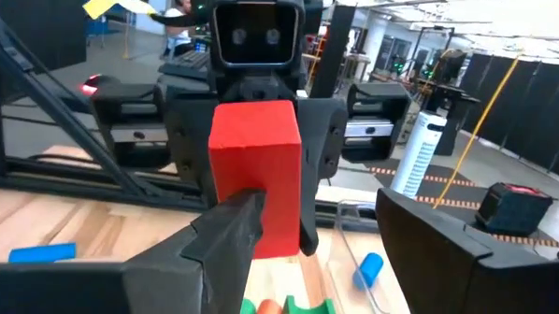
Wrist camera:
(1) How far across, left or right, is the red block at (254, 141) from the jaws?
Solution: left: 2.3 cm
